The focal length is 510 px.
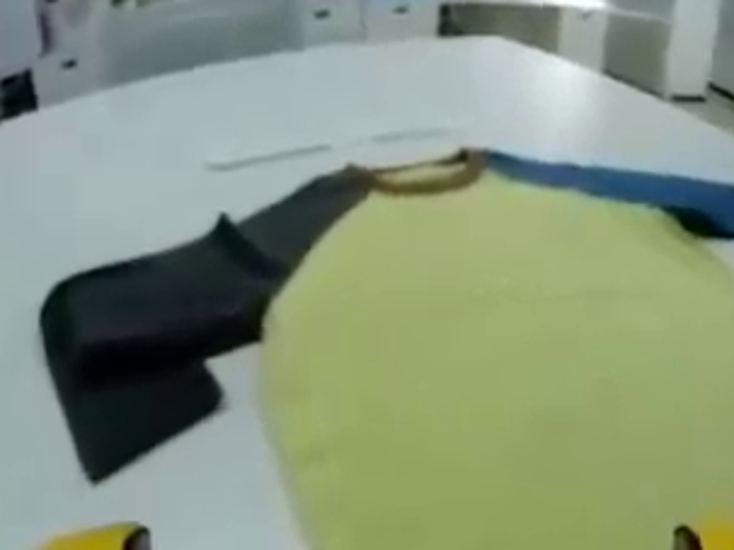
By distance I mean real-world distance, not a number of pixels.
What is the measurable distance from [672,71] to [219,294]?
4.42m

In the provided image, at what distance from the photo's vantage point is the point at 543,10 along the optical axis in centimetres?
269.2

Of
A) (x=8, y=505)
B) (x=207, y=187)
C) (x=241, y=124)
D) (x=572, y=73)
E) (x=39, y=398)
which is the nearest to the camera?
(x=8, y=505)

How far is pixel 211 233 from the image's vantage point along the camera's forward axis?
398 mm

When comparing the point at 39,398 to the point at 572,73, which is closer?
the point at 39,398

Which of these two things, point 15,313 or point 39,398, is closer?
point 39,398

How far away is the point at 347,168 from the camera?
466mm

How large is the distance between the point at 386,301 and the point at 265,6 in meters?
1.00

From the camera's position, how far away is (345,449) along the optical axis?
23.0cm

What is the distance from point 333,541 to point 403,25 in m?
2.52

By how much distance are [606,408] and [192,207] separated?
0.37 meters

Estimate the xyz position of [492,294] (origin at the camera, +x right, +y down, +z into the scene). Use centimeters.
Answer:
(7.9, 1.2, 31.8)

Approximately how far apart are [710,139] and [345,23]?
201.5 centimetres

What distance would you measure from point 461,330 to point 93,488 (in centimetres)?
21.9

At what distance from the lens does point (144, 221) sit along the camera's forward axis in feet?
1.42

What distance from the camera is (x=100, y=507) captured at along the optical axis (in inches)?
8.06

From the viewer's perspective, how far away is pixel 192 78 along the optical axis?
0.91m

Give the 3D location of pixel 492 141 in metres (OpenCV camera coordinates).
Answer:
(0.138, -0.150, 0.551)

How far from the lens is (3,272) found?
15.10 inches

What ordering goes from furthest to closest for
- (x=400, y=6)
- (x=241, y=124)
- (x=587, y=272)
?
(x=400, y=6)
(x=241, y=124)
(x=587, y=272)

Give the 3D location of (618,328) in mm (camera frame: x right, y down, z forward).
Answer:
(154, 31, 287)

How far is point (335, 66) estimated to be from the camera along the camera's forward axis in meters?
0.89

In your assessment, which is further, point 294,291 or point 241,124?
point 241,124
